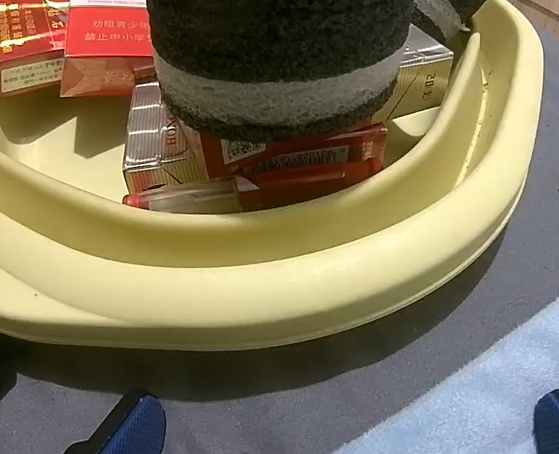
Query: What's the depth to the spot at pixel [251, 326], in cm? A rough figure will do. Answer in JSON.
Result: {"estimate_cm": 10}
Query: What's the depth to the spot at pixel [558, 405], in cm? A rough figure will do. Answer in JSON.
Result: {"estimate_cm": 10}
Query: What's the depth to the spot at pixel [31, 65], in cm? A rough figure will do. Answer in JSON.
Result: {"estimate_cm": 19}
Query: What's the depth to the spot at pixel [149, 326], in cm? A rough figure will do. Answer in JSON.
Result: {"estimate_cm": 10}
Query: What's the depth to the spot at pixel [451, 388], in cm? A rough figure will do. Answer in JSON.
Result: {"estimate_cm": 12}
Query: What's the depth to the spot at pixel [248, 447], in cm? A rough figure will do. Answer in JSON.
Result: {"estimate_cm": 12}
